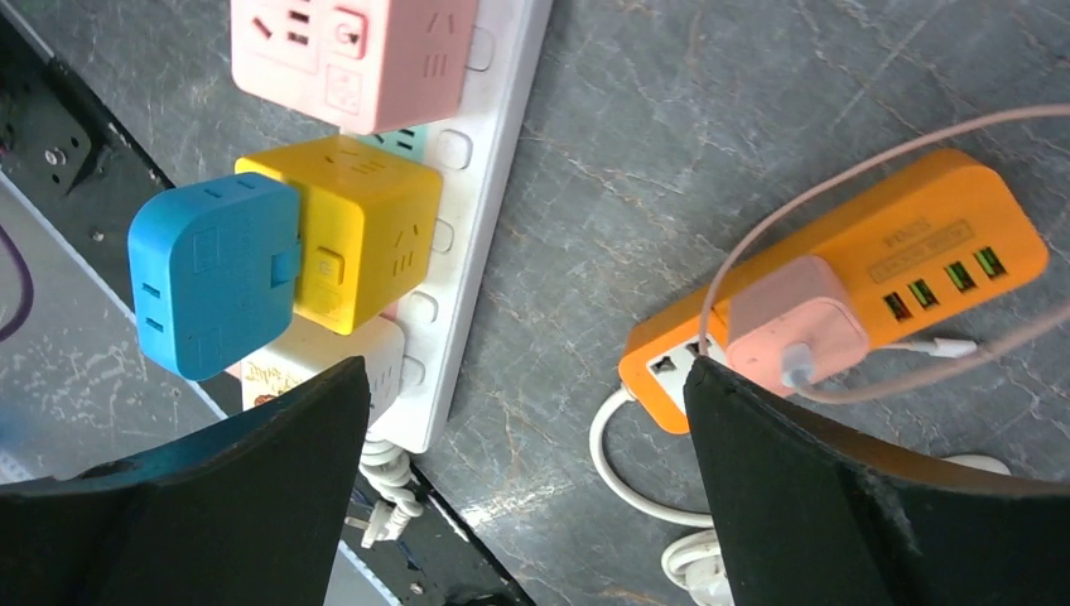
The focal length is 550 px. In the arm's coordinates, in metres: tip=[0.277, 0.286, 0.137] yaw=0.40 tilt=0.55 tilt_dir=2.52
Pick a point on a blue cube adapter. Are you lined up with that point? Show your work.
Blue cube adapter: at (213, 245)
Where the gripper would land: (611, 232)
Error right in the picture ≈ -0.101 m
Error up in the picture ≈ 0.025 m, after correcting for the viewing angle (in raw pixels, the point is below the landing spot)
Picture right, in the arm's axes = (cos(yaw), sin(yaw)) = (cos(0.40), sin(0.40)) = (0.921, 0.389)
Picture up, in the arm's axes = (-sin(yaw), cos(yaw)) = (-0.389, 0.921)
Move = error right × picture right + error up × picture up = -0.101 × (0.921, 0.389) + 0.025 × (-0.389, 0.921) = (-0.103, -0.016) m
Goal = tip + move = (0.277, 0.286) + (-0.103, -0.016) = (0.174, 0.270) m
Distance to move = √((-0.103)² + (-0.016)²) = 0.104 m
Lined up (within 0.02 m)? 0.104 ≥ 0.02, so no
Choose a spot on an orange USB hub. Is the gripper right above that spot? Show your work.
Orange USB hub: at (930, 245)
Where the gripper would land: (611, 232)
Error right in the picture ≈ 0.119 m
Error up in the picture ≈ 0.016 m, after correcting for the viewing angle (in raw pixels, the point is below the landing spot)
Picture right, in the arm's axes = (cos(yaw), sin(yaw)) = (cos(0.40), sin(0.40)) = (0.921, 0.389)
Picture up, in the arm's axes = (-sin(yaw), cos(yaw)) = (-0.389, 0.921)
Move = error right × picture right + error up × picture up = 0.119 × (0.921, 0.389) + 0.016 × (-0.389, 0.921) = (0.103, 0.061) m
Goal = tip + move = (0.277, 0.286) + (0.103, 0.061) = (0.380, 0.347) m
Distance to move = √(0.103² + 0.061²) = 0.120 m
Lined up (within 0.02 m)? 0.120 ≥ 0.02, so no
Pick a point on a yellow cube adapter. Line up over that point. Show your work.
Yellow cube adapter: at (369, 192)
Where the gripper would land: (611, 232)
Error right in the picture ≈ -0.079 m
Error up in the picture ≈ 0.031 m
Picture right, in the arm's axes = (cos(yaw), sin(yaw)) = (cos(0.40), sin(0.40)) = (0.921, 0.389)
Picture up, in the arm's axes = (-sin(yaw), cos(yaw)) = (-0.389, 0.921)
Move = error right × picture right + error up × picture up = -0.079 × (0.921, 0.389) + 0.031 × (-0.389, 0.921) = (-0.085, -0.002) m
Goal = tip + move = (0.277, 0.286) + (-0.085, -0.002) = (0.192, 0.284) m
Distance to move = √((-0.085)² + (-0.002)²) = 0.085 m
Lined up already (within 0.02 m)? 0.085 ≥ 0.02, so no
